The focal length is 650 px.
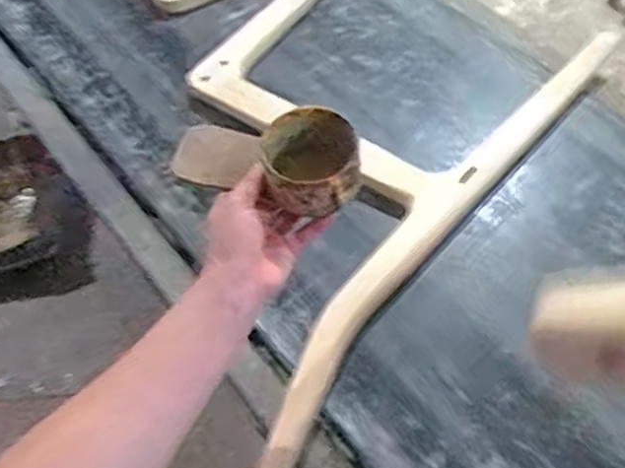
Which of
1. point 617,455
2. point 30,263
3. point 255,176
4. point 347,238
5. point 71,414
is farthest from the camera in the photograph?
point 30,263

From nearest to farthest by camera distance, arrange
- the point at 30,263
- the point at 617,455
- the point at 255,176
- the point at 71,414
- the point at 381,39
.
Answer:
the point at 71,414
the point at 255,176
the point at 617,455
the point at 381,39
the point at 30,263

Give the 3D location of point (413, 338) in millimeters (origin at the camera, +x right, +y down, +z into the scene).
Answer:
(118, 120, 739)

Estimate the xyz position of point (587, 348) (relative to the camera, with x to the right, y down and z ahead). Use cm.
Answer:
(9.8, 4.1, 22.1)

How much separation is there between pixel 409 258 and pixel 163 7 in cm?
62.9

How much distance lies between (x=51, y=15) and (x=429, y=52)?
0.636 metres

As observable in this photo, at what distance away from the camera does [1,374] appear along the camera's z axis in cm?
165.3

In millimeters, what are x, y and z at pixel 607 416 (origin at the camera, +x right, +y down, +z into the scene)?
(313, 194, 655)

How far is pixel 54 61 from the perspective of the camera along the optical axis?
1136 millimetres

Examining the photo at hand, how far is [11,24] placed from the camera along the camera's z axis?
1.177 m

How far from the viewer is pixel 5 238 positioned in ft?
5.629

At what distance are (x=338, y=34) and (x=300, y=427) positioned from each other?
0.644 meters

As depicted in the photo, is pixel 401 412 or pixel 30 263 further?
pixel 30 263

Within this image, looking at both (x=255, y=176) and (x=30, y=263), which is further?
(x=30, y=263)

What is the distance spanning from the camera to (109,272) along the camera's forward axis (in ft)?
5.679

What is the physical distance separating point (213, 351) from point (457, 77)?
0.681 meters

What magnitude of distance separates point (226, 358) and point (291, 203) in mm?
128

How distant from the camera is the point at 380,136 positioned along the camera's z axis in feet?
2.986

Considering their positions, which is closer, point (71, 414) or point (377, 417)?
point (71, 414)

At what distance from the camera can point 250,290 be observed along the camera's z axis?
20.28 inches

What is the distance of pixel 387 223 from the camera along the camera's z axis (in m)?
0.834

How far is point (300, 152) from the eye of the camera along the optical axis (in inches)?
21.85

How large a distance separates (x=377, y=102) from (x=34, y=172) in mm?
1170
